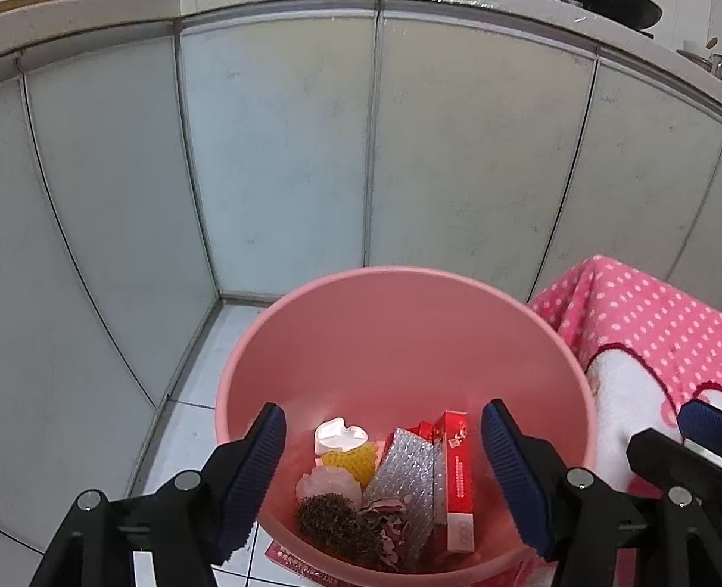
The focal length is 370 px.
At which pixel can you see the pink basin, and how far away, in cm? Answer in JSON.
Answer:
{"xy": [294, 327], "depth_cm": 25.9}

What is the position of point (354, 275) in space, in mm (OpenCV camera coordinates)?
(-5, -13, 273)

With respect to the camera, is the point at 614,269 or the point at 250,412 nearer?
the point at 250,412

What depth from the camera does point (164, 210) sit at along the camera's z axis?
2.052 feet

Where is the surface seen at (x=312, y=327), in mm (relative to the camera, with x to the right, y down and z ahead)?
(-36, 25, 272)

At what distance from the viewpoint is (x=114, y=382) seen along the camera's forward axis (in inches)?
19.60

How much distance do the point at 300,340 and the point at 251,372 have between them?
5.6 centimetres

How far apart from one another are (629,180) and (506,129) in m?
0.299

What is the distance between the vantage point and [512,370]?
258mm

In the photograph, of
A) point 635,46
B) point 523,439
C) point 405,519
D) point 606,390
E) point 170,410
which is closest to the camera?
point 523,439

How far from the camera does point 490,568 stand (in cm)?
11.6

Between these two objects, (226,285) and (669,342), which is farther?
(226,285)

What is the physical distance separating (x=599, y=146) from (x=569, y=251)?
25.4 centimetres

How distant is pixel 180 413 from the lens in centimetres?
68.2

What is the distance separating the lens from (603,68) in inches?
18.31

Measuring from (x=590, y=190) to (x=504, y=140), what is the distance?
0.216 metres

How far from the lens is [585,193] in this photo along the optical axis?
0.630 meters

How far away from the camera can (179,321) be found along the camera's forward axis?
725mm
